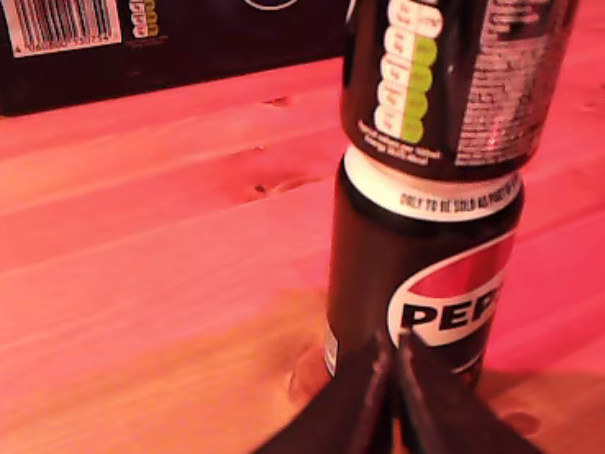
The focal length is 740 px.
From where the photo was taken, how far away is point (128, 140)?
444 millimetres

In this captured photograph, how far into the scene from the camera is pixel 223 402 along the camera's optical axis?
30.2 cm

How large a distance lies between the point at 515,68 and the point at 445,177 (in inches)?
1.51

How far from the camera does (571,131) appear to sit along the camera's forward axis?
468 mm

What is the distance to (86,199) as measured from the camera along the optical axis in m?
0.400

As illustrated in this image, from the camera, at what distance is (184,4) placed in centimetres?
46.3

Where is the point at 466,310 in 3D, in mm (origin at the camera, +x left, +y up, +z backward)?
(-56, -28, -249)

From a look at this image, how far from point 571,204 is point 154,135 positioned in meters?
0.247

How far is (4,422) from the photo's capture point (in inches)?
11.58

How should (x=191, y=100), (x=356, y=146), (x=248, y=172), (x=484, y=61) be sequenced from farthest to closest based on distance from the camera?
(x=191, y=100)
(x=248, y=172)
(x=356, y=146)
(x=484, y=61)

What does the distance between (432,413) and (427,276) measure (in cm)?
13.8

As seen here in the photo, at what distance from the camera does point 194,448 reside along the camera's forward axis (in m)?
0.286

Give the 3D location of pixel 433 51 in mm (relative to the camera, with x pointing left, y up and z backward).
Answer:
(-33, 45, -185)

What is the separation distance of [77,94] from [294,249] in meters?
0.187

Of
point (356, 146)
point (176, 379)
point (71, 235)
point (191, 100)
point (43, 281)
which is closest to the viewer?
point (356, 146)

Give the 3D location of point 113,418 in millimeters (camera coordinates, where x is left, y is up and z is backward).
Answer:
(71, -73, -295)

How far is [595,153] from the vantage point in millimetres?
450

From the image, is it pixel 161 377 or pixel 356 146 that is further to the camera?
pixel 161 377

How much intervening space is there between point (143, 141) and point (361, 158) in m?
0.243

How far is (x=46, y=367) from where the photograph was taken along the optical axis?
31.4cm

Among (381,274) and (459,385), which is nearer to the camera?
(459,385)

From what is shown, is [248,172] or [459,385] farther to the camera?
[248,172]

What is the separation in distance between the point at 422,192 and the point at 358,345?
0.074 meters
